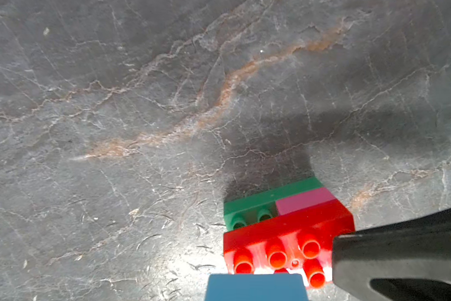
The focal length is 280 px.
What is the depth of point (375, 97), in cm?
17.5
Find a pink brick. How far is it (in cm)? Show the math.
Pixel: (317, 196)
Edges: (277, 208), (330, 192)
Size in the image = √((330 − 277)² + (208 − 192)²) = 55 px
True size ≈ 3.3 cm
Distance from the camera = focal length × true size / size in the image = 280 × 3.3 / 55 = 16.8 cm
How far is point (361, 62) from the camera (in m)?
0.169
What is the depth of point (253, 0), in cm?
15.4
